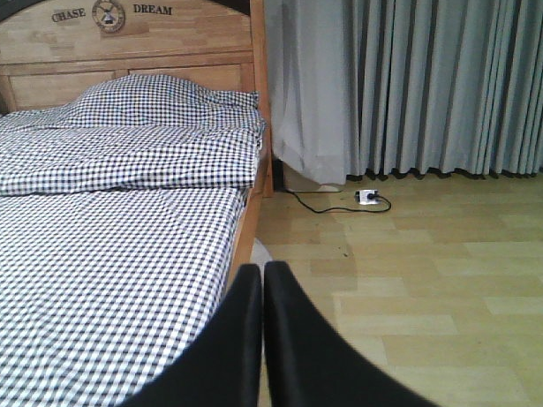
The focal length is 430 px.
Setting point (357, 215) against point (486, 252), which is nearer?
point (486, 252)

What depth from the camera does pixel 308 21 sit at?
2041 mm

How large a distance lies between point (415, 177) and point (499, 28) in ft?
2.746

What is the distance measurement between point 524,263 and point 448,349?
629 mm

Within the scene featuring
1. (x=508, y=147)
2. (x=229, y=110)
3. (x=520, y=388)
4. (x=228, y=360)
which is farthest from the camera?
(x=508, y=147)

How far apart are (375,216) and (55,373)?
5.310 ft

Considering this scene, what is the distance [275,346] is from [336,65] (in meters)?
2.128

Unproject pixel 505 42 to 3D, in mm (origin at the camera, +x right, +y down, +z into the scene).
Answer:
(1182, -815, 2232)

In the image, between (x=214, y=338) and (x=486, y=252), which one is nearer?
(x=214, y=338)

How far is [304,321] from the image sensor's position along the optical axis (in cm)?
9.5

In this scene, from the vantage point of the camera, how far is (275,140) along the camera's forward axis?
2.190 m

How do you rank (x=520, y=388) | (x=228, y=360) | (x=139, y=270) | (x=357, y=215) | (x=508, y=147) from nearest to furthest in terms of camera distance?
1. (x=228, y=360)
2. (x=139, y=270)
3. (x=520, y=388)
4. (x=357, y=215)
5. (x=508, y=147)

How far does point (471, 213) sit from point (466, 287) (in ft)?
1.842

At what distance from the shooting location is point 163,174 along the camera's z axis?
130.8 centimetres

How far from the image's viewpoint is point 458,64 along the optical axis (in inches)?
87.14

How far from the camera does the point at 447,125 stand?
7.680 feet

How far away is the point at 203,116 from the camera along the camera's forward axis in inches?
67.47

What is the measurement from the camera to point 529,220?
2.074 m

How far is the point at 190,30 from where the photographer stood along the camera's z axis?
71.06 inches

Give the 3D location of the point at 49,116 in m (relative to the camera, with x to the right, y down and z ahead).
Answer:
(-0.935, -0.368, 1.813)

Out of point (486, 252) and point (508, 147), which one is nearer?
point (486, 252)

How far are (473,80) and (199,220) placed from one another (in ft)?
5.916

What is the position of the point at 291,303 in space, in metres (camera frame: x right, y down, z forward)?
(0.005, 0.023, 0.103)
